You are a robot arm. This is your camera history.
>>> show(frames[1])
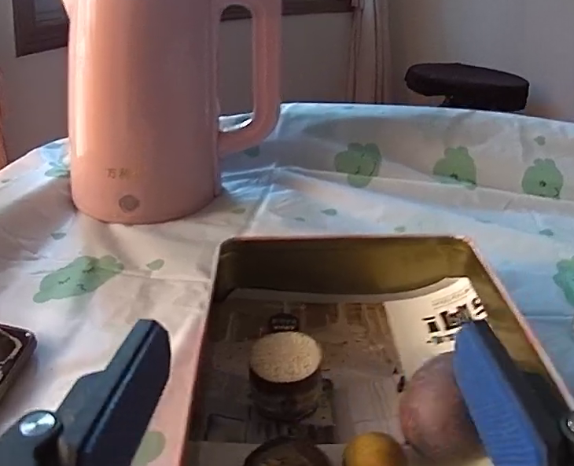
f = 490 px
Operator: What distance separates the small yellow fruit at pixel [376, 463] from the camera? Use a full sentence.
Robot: The small yellow fruit at pixel [376, 463] appears at a camera distance of 16.7 centimetres.
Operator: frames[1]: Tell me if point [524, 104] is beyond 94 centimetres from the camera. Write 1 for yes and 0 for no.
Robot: 1
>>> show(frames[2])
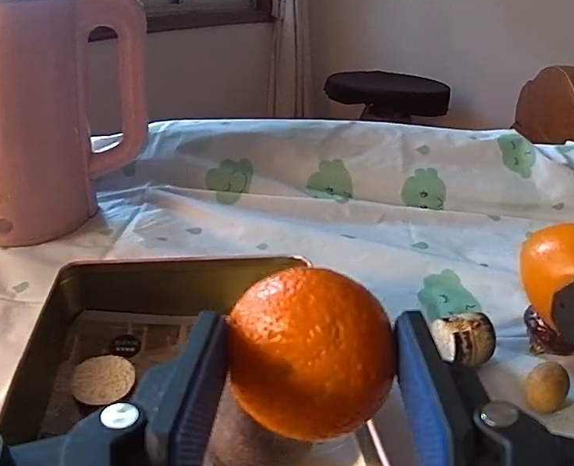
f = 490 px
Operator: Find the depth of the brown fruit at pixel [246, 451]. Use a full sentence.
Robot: Relative to the camera, the brown fruit at pixel [246, 451] sits at a depth of 16.8 centimetres.
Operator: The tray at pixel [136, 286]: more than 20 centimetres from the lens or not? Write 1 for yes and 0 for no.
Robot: 1
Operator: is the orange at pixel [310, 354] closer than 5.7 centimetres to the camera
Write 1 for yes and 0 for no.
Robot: 0
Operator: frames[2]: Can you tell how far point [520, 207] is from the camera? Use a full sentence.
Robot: Seen from the camera, point [520, 207] lies at a depth of 44.6 centimetres.
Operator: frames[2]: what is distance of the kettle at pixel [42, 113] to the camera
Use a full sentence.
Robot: Relative to the camera, the kettle at pixel [42, 113] sits at a depth of 34.5 centimetres.
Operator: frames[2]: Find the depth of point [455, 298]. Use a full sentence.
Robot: Measured from the camera, point [455, 298] is 32.2 centimetres away.
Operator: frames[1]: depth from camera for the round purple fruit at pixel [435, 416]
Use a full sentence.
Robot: Measured from the camera, the round purple fruit at pixel [435, 416] is 17.1 centimetres away.
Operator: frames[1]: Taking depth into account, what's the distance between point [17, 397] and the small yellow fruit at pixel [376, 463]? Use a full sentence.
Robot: The real-world distance between point [17, 397] and the small yellow fruit at pixel [376, 463] is approximately 18.0 centimetres.
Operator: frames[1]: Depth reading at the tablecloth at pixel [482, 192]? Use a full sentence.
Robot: The tablecloth at pixel [482, 192] is at a depth of 41.5 centimetres.
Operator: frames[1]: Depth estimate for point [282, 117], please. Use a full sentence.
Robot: In camera coordinates, point [282, 117] has a depth of 48.8 centimetres.
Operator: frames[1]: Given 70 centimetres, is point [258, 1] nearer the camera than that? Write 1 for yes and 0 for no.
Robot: 1
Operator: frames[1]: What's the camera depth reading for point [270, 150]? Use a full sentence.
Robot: As far as I can tell, point [270, 150] is 47.3 centimetres from the camera.
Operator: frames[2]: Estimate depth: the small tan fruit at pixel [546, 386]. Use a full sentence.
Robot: In camera coordinates, the small tan fruit at pixel [546, 386] has a depth of 21.8 centimetres.
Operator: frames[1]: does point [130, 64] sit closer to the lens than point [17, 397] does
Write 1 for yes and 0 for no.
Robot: 0
